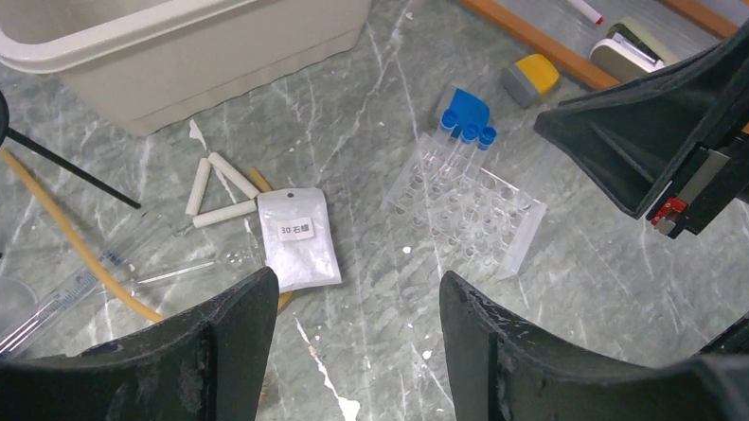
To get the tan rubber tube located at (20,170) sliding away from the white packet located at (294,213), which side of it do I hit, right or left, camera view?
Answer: right
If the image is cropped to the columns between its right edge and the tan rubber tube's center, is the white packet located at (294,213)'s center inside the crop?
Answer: yes
